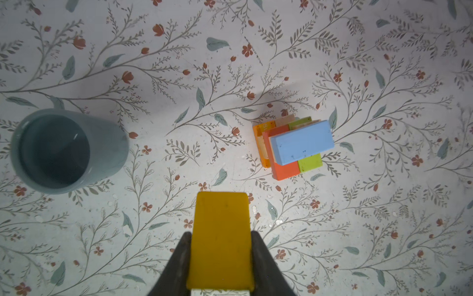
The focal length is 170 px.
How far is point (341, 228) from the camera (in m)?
0.260
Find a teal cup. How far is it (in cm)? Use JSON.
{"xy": [69, 148], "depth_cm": 21.1}
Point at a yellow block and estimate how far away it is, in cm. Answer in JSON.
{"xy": [220, 268], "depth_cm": 7.5}
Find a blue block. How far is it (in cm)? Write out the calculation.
Location: (301, 143)
Endpoints: (273, 152), (331, 134)
Apparent span = sqrt((331 - 273)**2 + (152 - 134)**2) = 61 px
Actual span ~ 6.5 cm
Depth = focal length * actual span / apparent span = 170 * 6.5 / 61 = 18.1 cm
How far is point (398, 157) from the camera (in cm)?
26.4
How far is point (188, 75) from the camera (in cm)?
23.6
